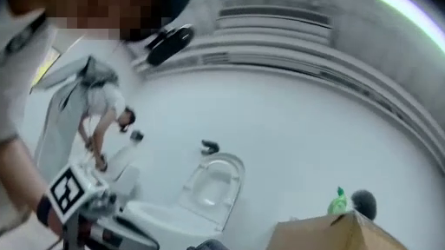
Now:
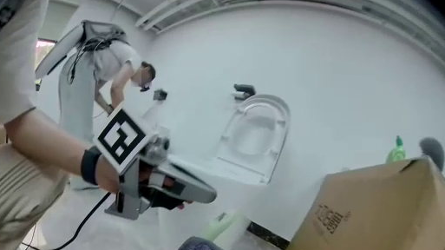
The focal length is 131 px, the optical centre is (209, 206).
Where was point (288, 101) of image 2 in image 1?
[244, 160]
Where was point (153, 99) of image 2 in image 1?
[129, 138]
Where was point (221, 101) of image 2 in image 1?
[189, 153]
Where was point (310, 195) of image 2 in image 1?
[263, 241]
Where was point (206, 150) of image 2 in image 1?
[170, 195]
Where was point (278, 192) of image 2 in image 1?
[234, 238]
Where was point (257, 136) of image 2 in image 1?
[215, 188]
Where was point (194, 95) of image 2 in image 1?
[167, 143]
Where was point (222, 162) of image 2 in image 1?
[182, 210]
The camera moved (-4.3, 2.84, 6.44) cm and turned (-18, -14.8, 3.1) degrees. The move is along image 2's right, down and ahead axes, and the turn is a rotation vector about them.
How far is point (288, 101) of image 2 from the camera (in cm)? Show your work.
In image 1: (244, 160)
Lens distortion: too large to triangulate
Depth by eye ≈ 73.5 cm
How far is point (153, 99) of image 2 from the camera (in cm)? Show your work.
In image 1: (129, 138)
Lens distortion: too large to triangulate
Depth by eye ≈ 136.1 cm
